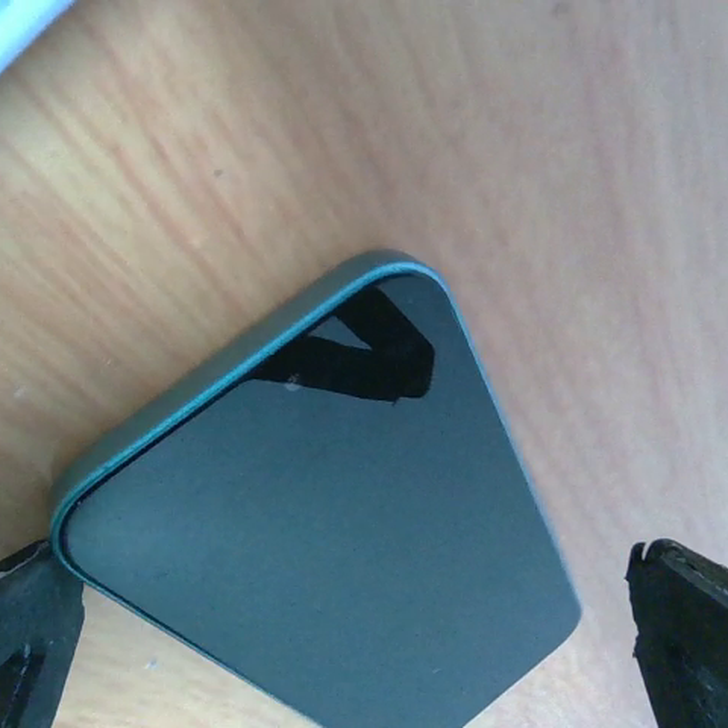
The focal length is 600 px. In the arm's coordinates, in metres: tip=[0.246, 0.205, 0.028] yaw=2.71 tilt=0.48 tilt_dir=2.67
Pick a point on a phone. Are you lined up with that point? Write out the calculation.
Phone: pixel (317, 511)
Spot straight below the gripper: (312, 512)
Offset right in the image ≈ 0.001 m
Offset up in the image ≈ 0.000 m
Image right, in the arm's axes = (cos(yaw), sin(yaw)) = (cos(2.71), sin(2.71)) = (-0.908, 0.418)
Image up, in the arm's axes = (-sin(yaw), cos(yaw)) = (-0.418, -0.908)
Move = offset right × image right + offset up × image up = 0.001 × (-0.908, 0.418) + 0.000 × (-0.418, -0.908) = (-0.001, 0.000) m
Goal = tip + move = (0.246, 0.205) + (-0.001, 0.000) = (0.245, 0.205) m
Length of the move = √((-0.001)² + 0.000²) = 0.001 m
Lined up (within 0.02 m)? 0.001 < 0.02, so yes
